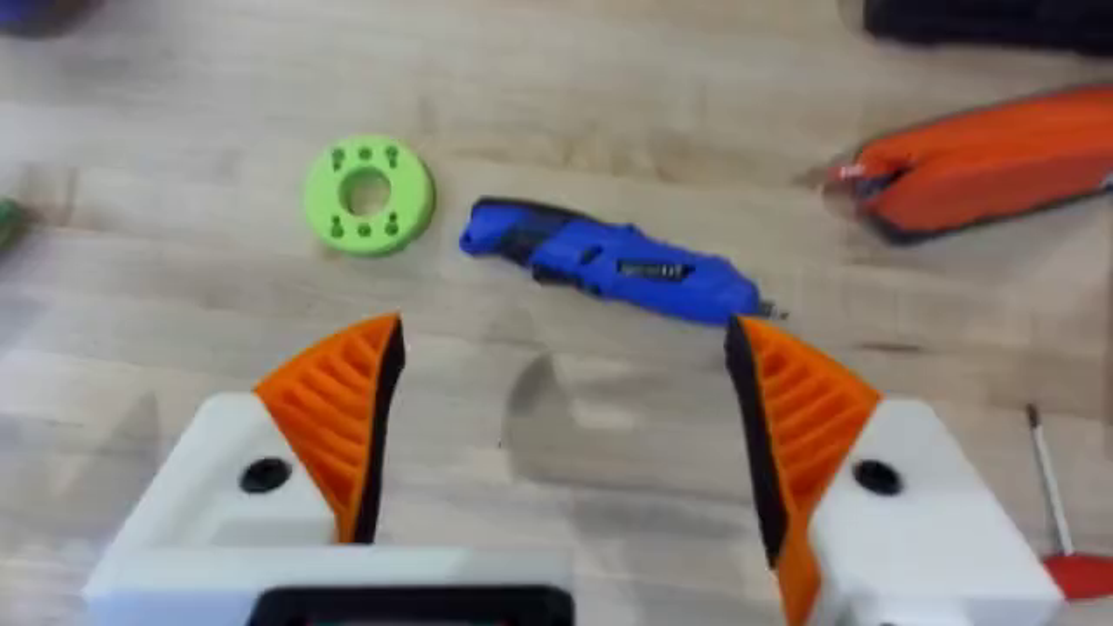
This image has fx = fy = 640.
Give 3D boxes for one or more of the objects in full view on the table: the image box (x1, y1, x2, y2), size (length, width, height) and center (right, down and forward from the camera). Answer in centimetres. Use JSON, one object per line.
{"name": "green object", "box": [304, 136, 435, 256], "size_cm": [8.9, 8.5, 2.1], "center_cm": [-13.1, -8.2, 45.7]}

